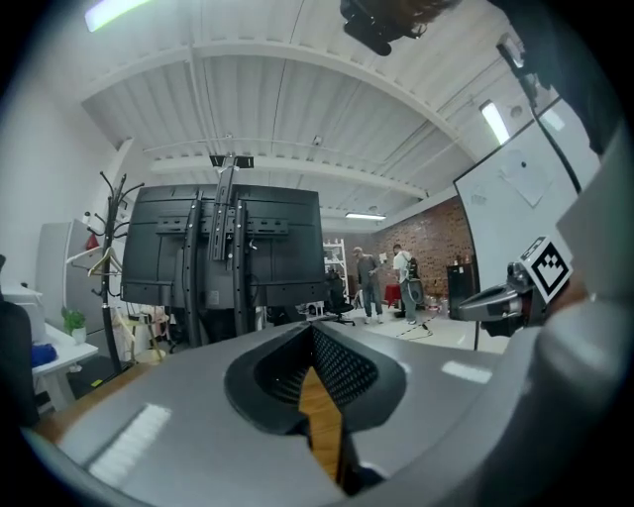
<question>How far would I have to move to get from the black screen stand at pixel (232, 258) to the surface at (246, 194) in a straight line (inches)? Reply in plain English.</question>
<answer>Measured point to point, the black screen stand at pixel (232, 258) and the surface at (246, 194) are 15.7 inches apart.</answer>
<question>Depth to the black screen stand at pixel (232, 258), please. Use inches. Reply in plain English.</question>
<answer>From the viewpoint of this photo, the black screen stand at pixel (232, 258) is 22.6 inches away.</answer>
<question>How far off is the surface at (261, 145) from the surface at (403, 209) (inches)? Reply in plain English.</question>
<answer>From the surface at (403, 209) to the surface at (261, 145) it is 151.0 inches.</answer>
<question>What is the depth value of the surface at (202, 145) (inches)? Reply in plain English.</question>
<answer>The surface at (202, 145) appears at a camera distance of 58.1 inches.</answer>
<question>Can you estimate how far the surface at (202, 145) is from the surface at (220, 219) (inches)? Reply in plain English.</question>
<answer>Going straight from the surface at (220, 219) to the surface at (202, 145) covers 73.7 inches.</answer>
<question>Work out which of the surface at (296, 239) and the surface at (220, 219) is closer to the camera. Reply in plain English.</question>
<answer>Of the surface at (296, 239) and the surface at (220, 219), the one in front from the camera's view is the surface at (220, 219).</answer>
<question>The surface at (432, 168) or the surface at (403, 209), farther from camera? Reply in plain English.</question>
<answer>Of the surface at (432, 168) and the surface at (403, 209), the one with the larger depth is the surface at (403, 209).</answer>
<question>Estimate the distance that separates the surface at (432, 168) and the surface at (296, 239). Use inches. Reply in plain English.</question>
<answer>A string stretched from the surface at (432, 168) to the surface at (296, 239) would measure 124.4 inches.</answer>
